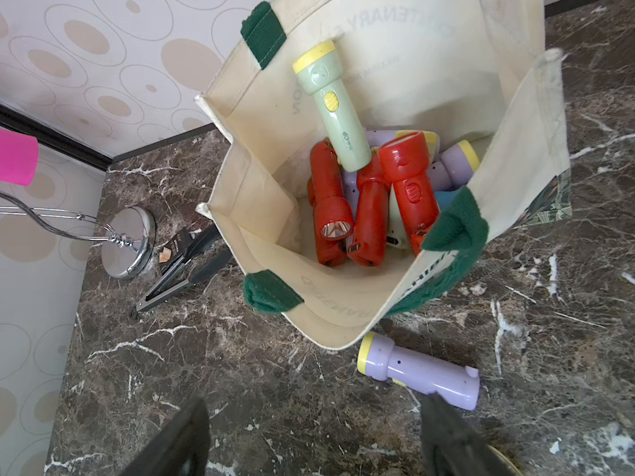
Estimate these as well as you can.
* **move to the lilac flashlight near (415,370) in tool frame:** 4.1 in right, 6.5 in down, 6.4 in forward.
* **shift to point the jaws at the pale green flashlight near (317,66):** 0.0 in right, 3.9 in up.
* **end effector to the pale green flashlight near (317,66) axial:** 10.4 in.
